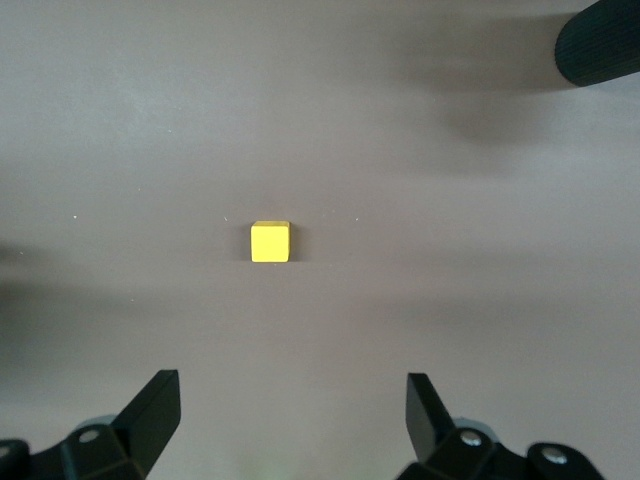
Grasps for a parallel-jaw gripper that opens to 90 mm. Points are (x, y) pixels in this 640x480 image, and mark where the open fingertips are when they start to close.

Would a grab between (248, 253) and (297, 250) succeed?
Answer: Yes

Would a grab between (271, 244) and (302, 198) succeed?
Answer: No

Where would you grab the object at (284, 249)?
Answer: [[248, 239], [297, 239]]

